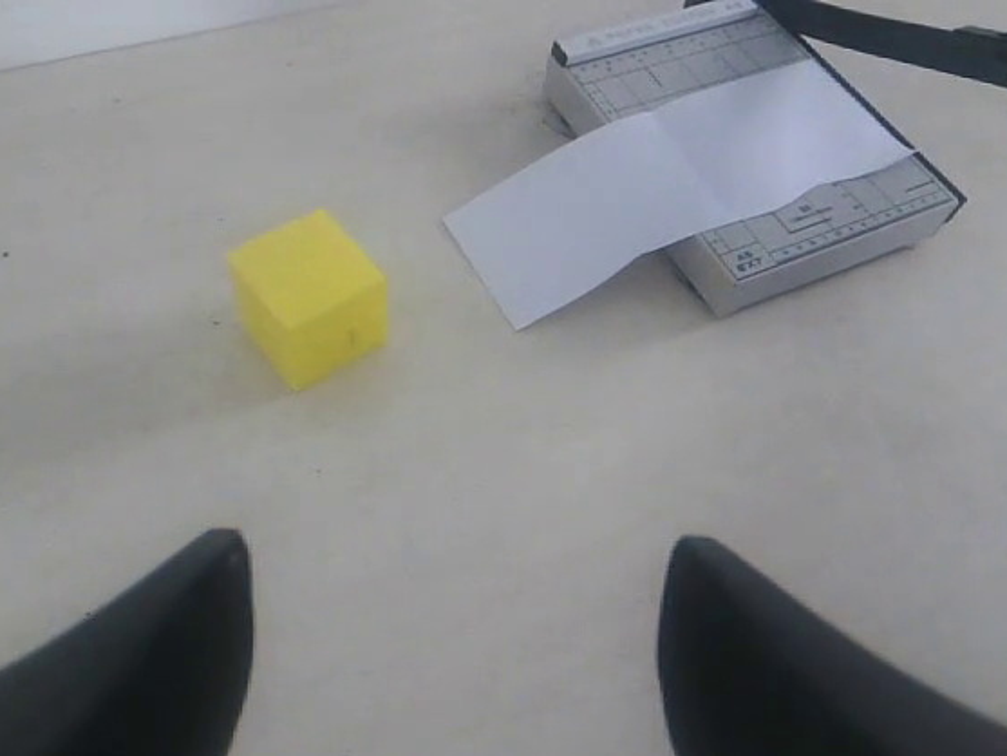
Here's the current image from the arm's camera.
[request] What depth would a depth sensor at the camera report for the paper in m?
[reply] In camera coordinates, the paper has a depth of 0.558 meters.
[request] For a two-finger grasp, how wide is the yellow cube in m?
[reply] Width-wise, the yellow cube comes in at 0.082 meters.
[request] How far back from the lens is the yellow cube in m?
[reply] Relative to the camera, the yellow cube sits at a depth of 0.450 meters.
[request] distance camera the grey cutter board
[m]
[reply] The range from the camera to the grey cutter board is 0.597 meters.
